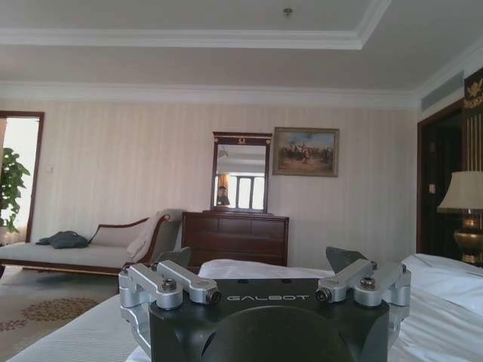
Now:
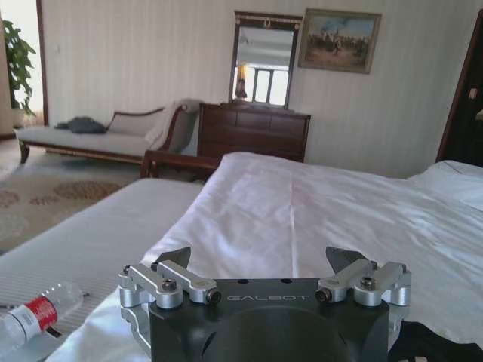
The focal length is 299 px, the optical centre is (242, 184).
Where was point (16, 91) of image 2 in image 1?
[3, 210]
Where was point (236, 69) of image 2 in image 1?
[217, 178]
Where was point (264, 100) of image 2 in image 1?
[246, 206]
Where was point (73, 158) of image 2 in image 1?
[50, 275]
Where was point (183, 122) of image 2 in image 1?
[165, 231]
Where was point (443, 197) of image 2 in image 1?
[419, 292]
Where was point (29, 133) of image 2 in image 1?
[7, 251]
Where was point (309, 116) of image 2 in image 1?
[287, 218]
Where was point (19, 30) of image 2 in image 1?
[17, 155]
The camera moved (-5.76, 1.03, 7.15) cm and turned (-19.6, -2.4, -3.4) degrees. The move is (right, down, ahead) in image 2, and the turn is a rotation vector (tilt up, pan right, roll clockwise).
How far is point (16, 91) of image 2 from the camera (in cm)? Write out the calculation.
Match in image 1: (3, 210)
Lens distortion: small
Without the rotation = (3, 210) rotated by (19.6, 2.4, 3.4) degrees = (16, 93)
Shift in y = 93 - 91 = 2 px, too small to triangulate
Depth ≈ 419.0 cm
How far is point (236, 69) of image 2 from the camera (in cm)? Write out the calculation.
Match in image 1: (217, 178)
Lens distortion: small
Without the rotation = (217, 178) rotated by (19.6, 2.4, 3.4) degrees = (232, 70)
Shift in x = 232 - 236 = -4 px, too small to triangulate
Depth ≈ 337.9 cm
